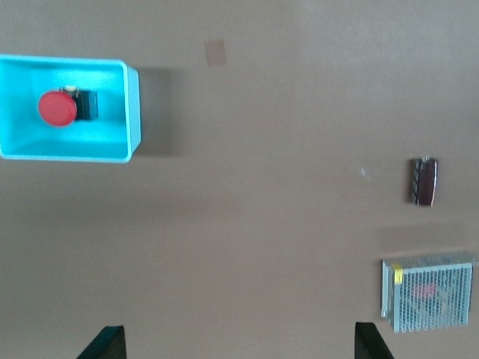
Counting only the direction the gripper points, the red button is ahead of the jaw tips by 0.247 m.
Seen from the hand camera, aiming at the cyan-blue box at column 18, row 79 calls for a shift up.
Looking through the wrist camera, the vertical separation between the gripper's forward line and the red button is 0.121 m up.
The side-to-side move that centers the gripper on the red button is 0.207 m to the left.
The sideways correction needed to align the end effector with the cyan-blue box is 0.273 m to the left.
Counting only the direction the gripper points, the cyan-blue box is ahead of the jaw tips by 0.287 m.
